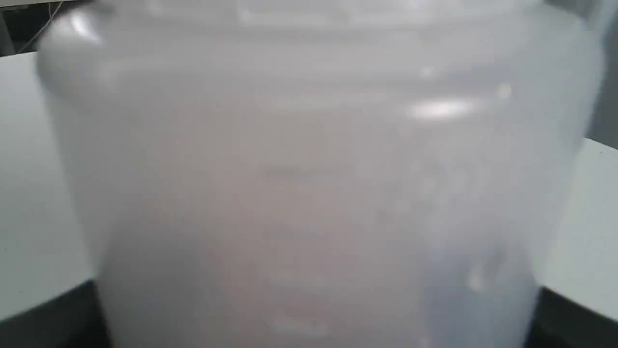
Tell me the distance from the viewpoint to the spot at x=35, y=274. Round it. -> 21 cm.
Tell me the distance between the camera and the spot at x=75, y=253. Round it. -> 23 cm.
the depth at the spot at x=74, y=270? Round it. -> 21 cm.
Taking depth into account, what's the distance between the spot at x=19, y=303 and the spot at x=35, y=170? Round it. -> 13 cm.
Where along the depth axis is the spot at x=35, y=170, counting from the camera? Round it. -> 29 cm.
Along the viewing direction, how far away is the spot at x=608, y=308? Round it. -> 21 cm.
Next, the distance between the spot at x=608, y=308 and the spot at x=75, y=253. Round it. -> 27 cm.
